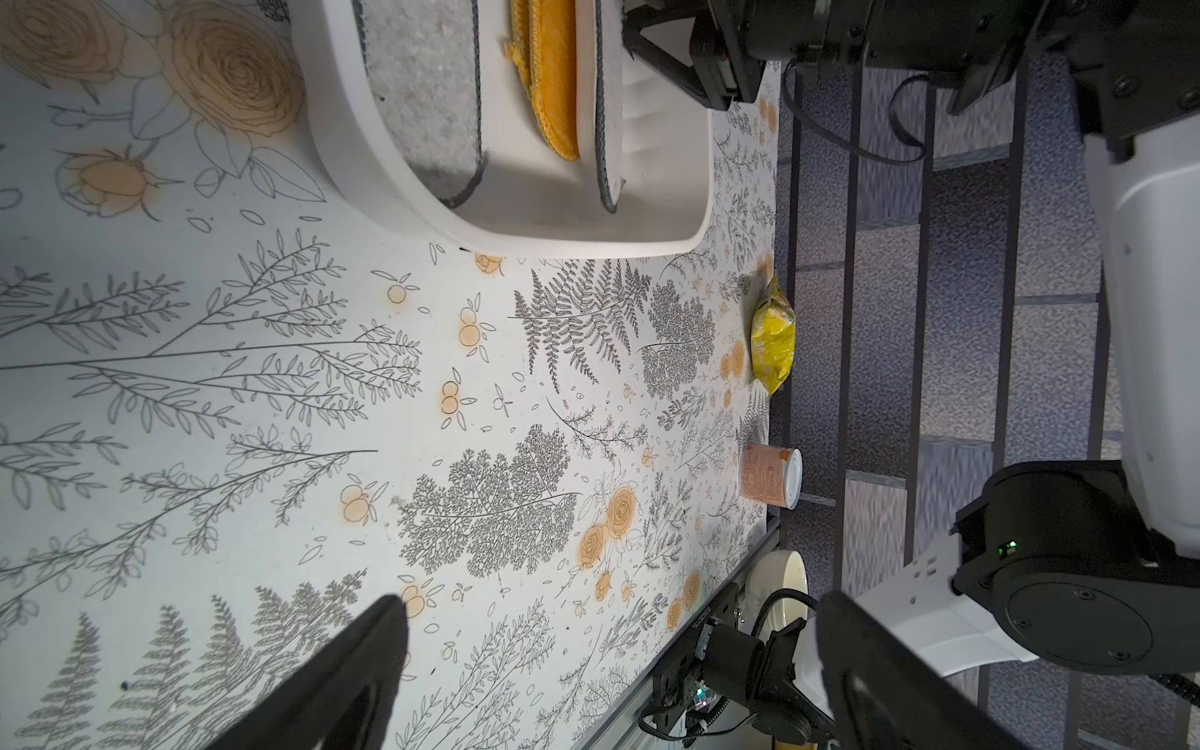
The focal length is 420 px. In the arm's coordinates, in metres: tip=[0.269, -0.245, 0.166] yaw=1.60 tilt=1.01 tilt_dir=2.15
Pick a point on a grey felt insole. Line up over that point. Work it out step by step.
Grey felt insole: pixel (419, 35)
Going straight down, the gripper lands at: (333, 497)
Offset right in the image ~ 0.030 m
Offset up in the image ~ 0.194 m
Image right, in the arm's axes = (cos(yaw), sin(yaw)) = (cos(1.60), sin(1.60)) = (-0.029, 1.000)
Image up, in the arm's axes = (-sin(yaw), cos(yaw)) = (-1.000, -0.029)
Move = offset right * image right + offset up * image up = 0.030 * (-0.029, 1.000) + 0.194 * (-1.000, -0.029) = (-0.195, 0.024) m
Goal = tip + move = (0.269, -0.245) + (-0.195, 0.024) = (0.074, -0.221) m
Length of the move = sqrt((-0.195)**2 + 0.024**2) = 0.196 m
Lined up before the move (within 0.02 m)? 0.196 >= 0.02, so no
